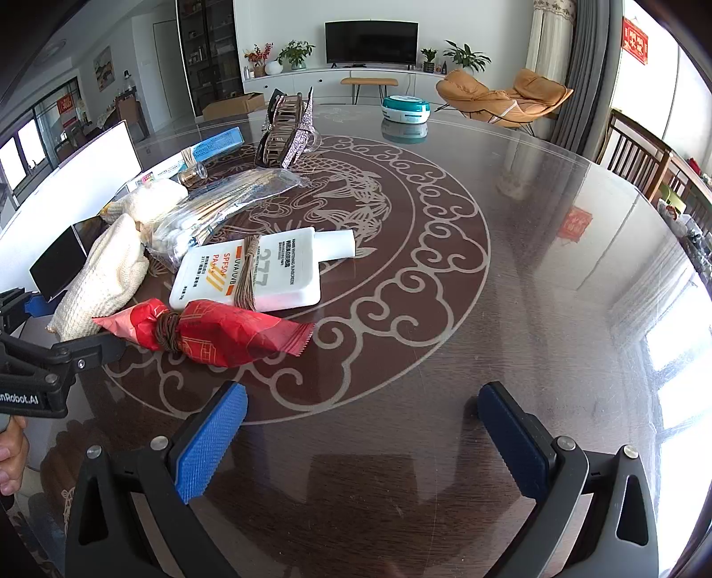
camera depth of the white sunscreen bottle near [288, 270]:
5.3 inches
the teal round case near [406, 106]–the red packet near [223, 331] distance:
15.1 inches
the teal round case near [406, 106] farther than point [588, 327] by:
7.1 inches
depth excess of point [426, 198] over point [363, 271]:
1.9 inches
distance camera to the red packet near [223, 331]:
4.1 inches
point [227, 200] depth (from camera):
6.8 inches
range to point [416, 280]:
6.1 inches
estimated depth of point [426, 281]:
6.1 inches
